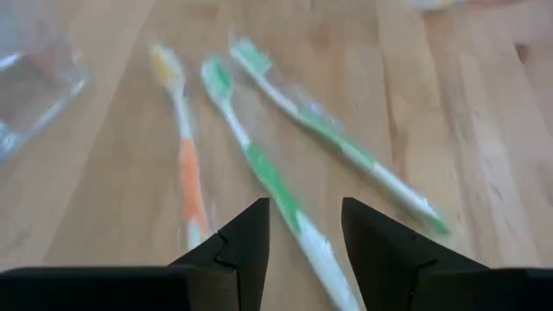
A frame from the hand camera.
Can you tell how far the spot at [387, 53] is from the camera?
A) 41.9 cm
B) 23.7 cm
B

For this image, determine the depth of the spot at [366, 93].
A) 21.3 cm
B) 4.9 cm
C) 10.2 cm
A

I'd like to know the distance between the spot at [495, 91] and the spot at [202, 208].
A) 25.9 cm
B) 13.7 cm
A

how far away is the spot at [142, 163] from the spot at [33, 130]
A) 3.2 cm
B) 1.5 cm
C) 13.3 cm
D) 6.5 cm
D

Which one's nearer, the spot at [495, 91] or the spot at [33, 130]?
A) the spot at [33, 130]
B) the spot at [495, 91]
A

